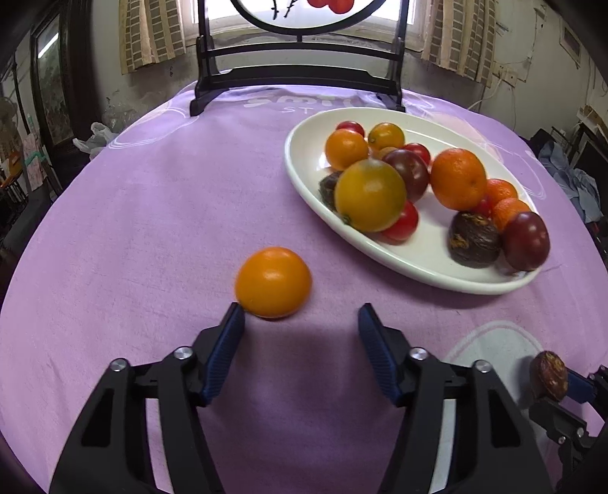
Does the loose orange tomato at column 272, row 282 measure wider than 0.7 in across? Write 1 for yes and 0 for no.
1
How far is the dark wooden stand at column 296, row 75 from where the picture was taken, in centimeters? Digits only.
32.5
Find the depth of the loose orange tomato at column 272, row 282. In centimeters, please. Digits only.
10.3
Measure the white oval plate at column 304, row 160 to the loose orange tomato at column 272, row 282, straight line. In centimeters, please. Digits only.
12.0
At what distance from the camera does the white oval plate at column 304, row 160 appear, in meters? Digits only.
0.183
